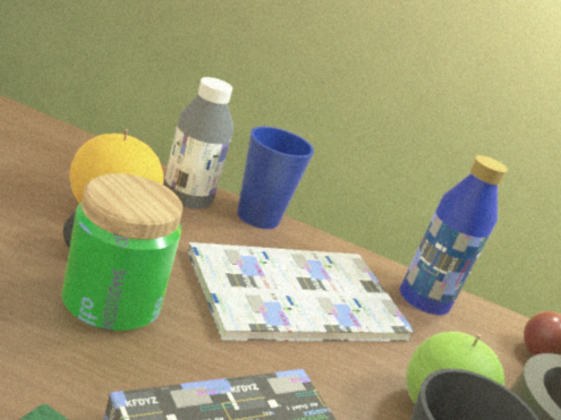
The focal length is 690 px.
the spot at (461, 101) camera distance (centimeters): 94.9
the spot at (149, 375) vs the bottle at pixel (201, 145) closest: spot at (149, 375)
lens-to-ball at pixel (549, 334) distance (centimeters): 62.1
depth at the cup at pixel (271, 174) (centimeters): 67.1
